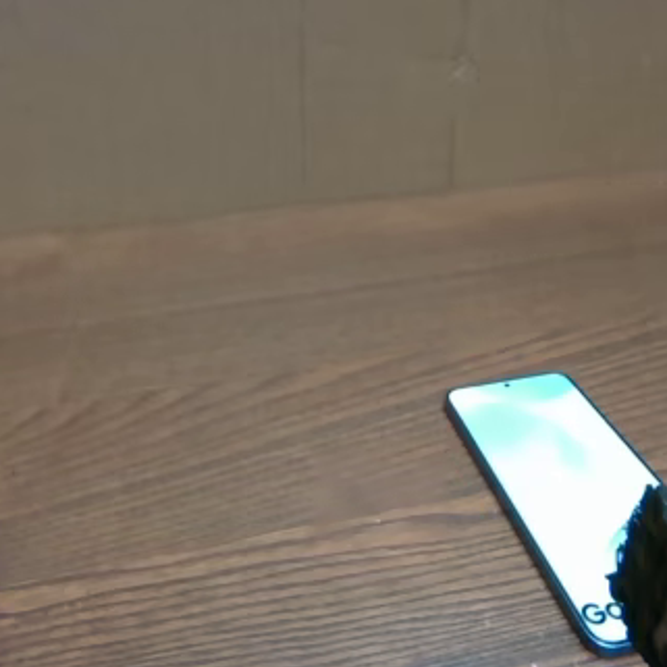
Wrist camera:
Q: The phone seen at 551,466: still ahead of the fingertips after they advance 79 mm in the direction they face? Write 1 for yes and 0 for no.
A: 1
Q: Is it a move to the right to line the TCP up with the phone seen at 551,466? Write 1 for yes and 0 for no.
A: 1
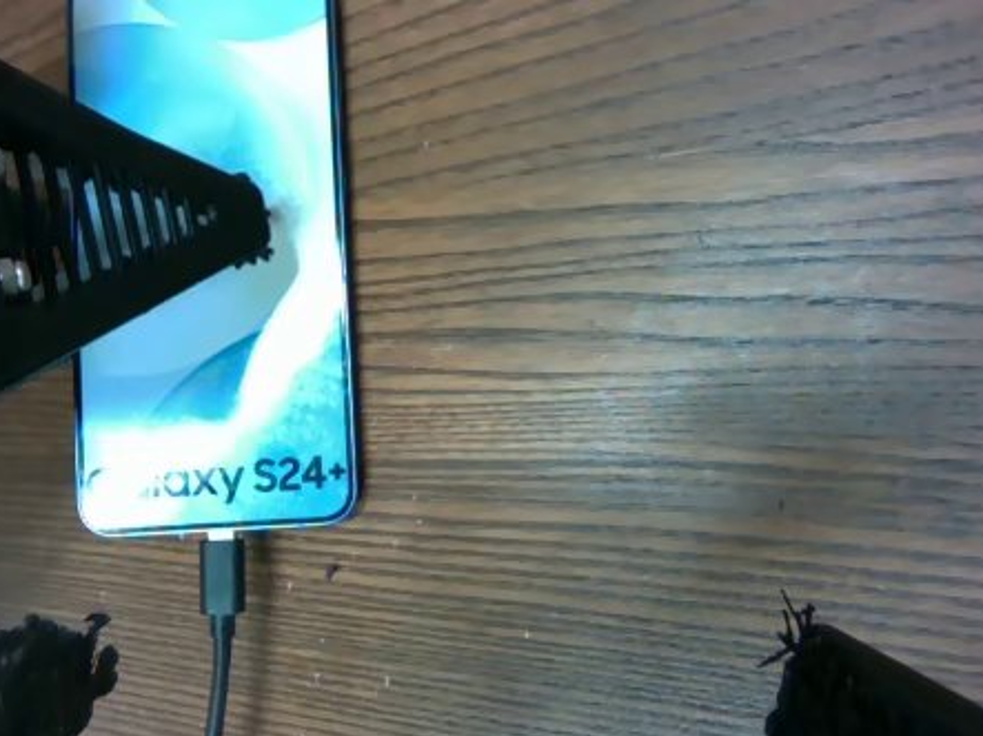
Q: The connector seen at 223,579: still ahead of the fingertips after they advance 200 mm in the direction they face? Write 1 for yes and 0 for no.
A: 0
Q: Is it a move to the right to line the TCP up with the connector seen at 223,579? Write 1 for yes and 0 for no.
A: 0
